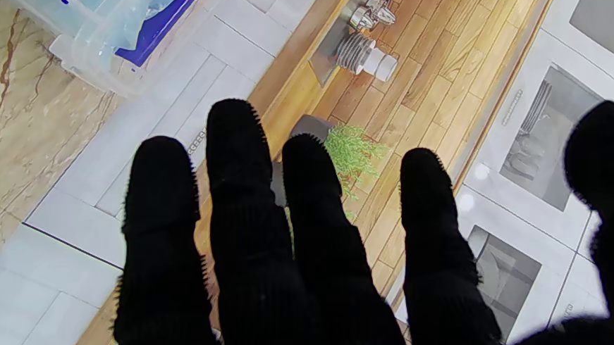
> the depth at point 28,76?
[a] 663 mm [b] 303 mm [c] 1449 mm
[b] 303 mm
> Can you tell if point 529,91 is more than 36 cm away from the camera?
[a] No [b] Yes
[b] Yes
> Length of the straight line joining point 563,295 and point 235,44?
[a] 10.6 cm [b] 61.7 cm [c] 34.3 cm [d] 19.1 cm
[b] 61.7 cm
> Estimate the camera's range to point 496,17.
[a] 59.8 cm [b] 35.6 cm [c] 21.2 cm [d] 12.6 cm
[a] 59.8 cm
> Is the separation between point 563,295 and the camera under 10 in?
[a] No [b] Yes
[a] No
